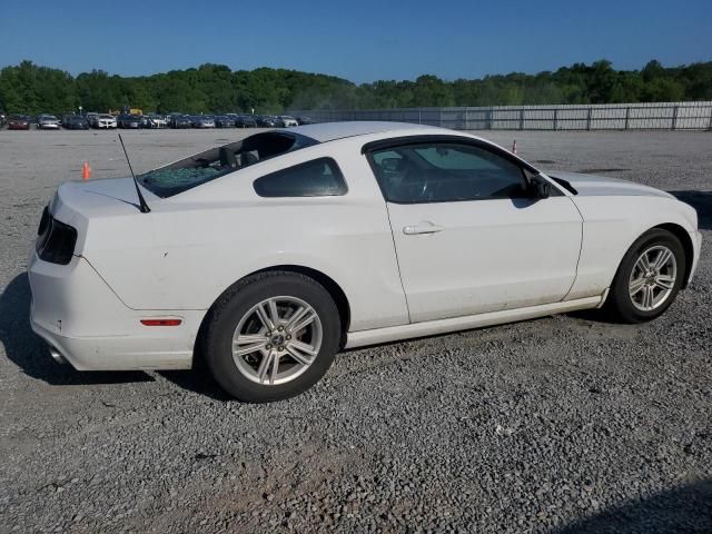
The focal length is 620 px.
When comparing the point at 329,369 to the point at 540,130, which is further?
the point at 540,130

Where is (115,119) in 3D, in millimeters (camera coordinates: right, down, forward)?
(-23080, -14125, 58938)

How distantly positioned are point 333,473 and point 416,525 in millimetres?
520

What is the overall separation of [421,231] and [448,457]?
1.38 m

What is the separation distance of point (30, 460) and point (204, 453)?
2.72 ft

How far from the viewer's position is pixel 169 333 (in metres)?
3.34

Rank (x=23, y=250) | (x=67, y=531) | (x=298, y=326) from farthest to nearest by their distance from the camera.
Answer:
(x=23, y=250) → (x=298, y=326) → (x=67, y=531)

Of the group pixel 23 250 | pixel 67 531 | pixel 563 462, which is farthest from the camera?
pixel 23 250

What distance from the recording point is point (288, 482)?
2826 mm

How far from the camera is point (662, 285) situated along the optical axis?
189 inches

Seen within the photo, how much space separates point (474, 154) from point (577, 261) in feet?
3.46

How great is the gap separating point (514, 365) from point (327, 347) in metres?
1.30

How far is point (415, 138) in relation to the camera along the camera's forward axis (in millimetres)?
4078

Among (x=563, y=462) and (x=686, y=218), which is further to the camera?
(x=686, y=218)

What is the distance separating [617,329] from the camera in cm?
467

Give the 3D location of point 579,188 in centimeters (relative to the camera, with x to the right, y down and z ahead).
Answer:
(169, -60, 467)

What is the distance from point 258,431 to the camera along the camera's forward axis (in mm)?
3266

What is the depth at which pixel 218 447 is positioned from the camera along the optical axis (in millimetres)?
3111

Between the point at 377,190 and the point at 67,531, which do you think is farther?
the point at 377,190

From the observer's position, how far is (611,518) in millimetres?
2564

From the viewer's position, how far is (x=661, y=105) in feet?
132

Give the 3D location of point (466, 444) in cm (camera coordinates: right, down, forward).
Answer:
(56, 90, 312)

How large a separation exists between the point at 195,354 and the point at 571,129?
4440 cm
